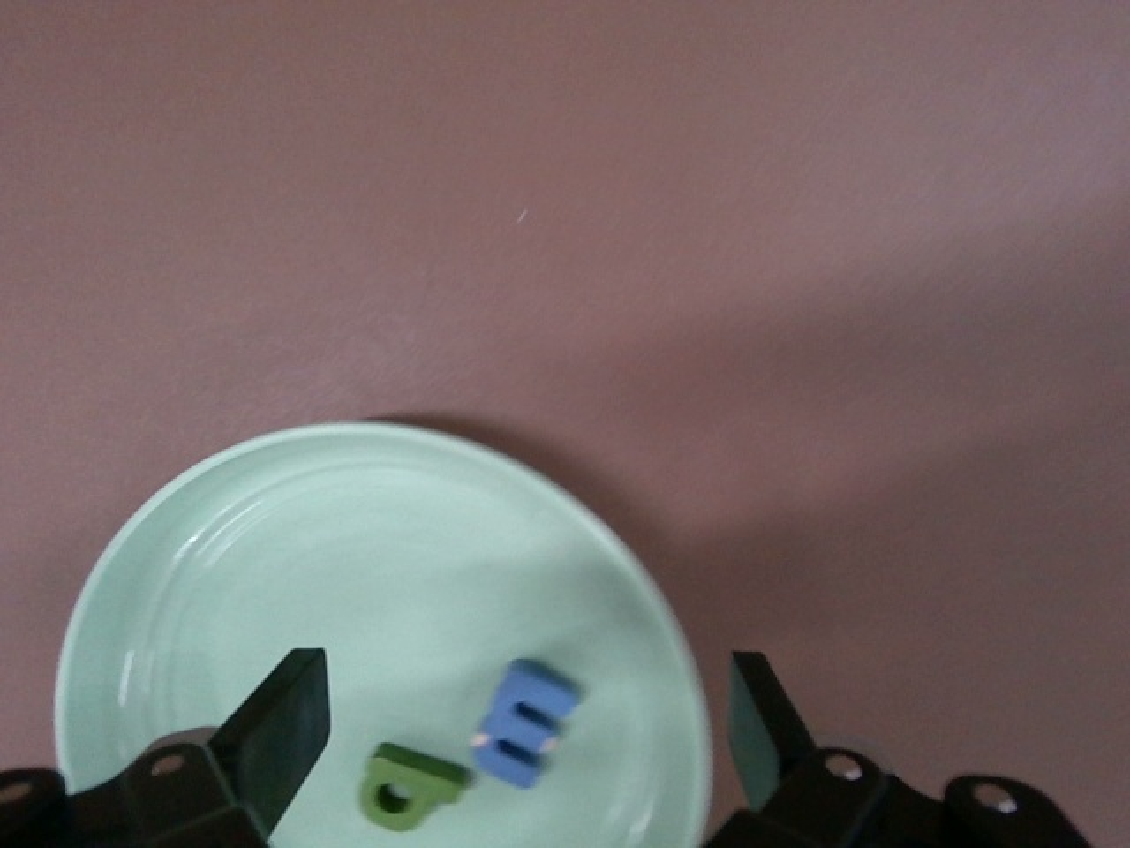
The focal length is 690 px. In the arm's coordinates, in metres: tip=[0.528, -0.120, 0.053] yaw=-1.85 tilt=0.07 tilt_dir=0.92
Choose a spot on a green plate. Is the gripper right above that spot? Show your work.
Green plate: pixel (267, 566)
Going straight down, the gripper lands at: (550, 616)
Gap right in the picture ≈ -0.093 m
Gap up in the picture ≈ 0.016 m
Picture right, in the arm's axes = (cos(yaw), sin(yaw)) = (cos(-1.85), sin(-1.85)) = (-0.276, -0.961)
Picture up, in the arm's axes = (-sin(yaw), cos(yaw)) = (0.961, -0.276)
Move = gap right · picture right + gap up · picture up = -0.093 · (-0.276, -0.961) + 0.016 · (0.961, -0.276) = (0.041, 0.085) m
Goal = tip + move = (0.528, -0.120) + (0.041, 0.085) = (0.569, -0.035) m
Distance to move = √(0.041² + 0.085²) = 0.094 m
Lined up (within 0.02 m)? 0.094 ≥ 0.02, so no
